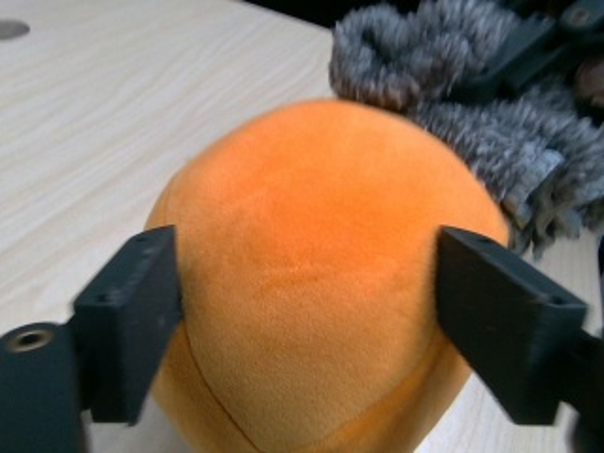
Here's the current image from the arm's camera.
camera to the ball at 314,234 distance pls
Its depth is about 0.094 meters.
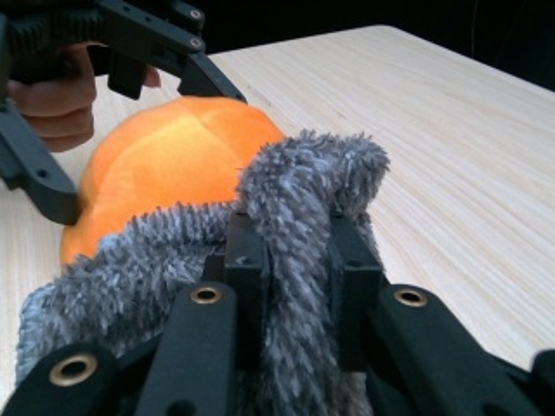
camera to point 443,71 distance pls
Its depth is about 0.503 meters.
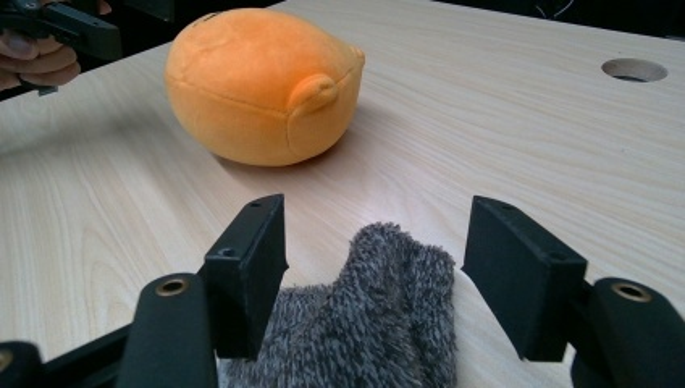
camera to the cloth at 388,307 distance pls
Its depth is about 0.127 meters.
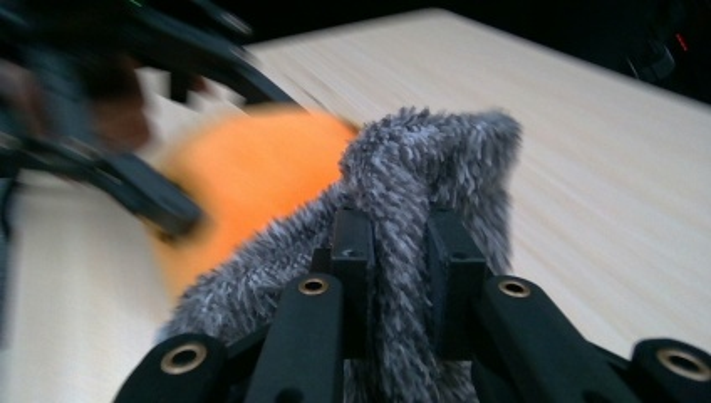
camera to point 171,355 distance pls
Its depth is about 0.055 meters.
